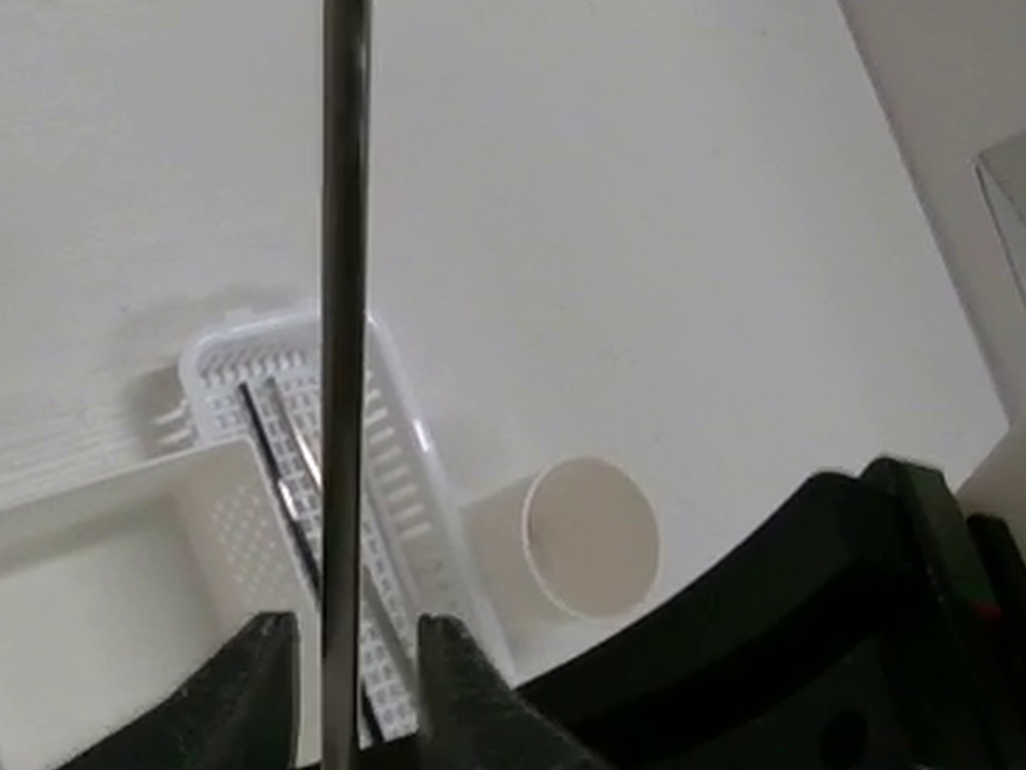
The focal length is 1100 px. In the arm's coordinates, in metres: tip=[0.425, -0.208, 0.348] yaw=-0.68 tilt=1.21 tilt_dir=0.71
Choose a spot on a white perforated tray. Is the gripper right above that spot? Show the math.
White perforated tray: pixel (417, 555)
Spot straight below the gripper: (8, 766)
Offset right in the image ~ 0.175 m
Offset up in the image ~ 0.100 m
Image right, in the arm's axes = (cos(yaw), sin(yaw)) = (cos(-0.68), sin(-0.68)) = (0.778, -0.629)
Image up, in the arm's axes = (-sin(yaw), cos(yaw)) = (0.629, 0.778)
Move = offset right * image right + offset up * image up = 0.175 * (0.778, -0.629) + 0.100 * (0.629, 0.778) = (0.199, -0.032) m
Goal = tip + move = (0.425, -0.208) + (0.199, -0.032) = (0.624, -0.240) m
Length of the move = sqrt(0.199**2 + (-0.032)**2) = 0.202 m
Lined up (within 0.02 m)? 0.202 >= 0.02, so no
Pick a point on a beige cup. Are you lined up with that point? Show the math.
Beige cup: pixel (566, 543)
Spot straight below the gripper: (8, 766)
Offset right in the image ~ 0.259 m
Offset up in the image ~ 0.116 m
Image right, in the arm's axes = (cos(yaw), sin(yaw)) = (cos(-0.68), sin(-0.68)) = (0.778, -0.629)
Image up, in the arm's axes = (-sin(yaw), cos(yaw)) = (0.629, 0.778)
Move = offset right * image right + offset up * image up = 0.259 * (0.778, -0.629) + 0.116 * (0.629, 0.778) = (0.274, -0.073) m
Goal = tip + move = (0.425, -0.208) + (0.274, -0.073) = (0.699, -0.281) m
Length of the move = sqrt(0.274**2 + (-0.073)**2) = 0.284 m
Lined up (within 0.02 m)? 0.284 >= 0.02, so no
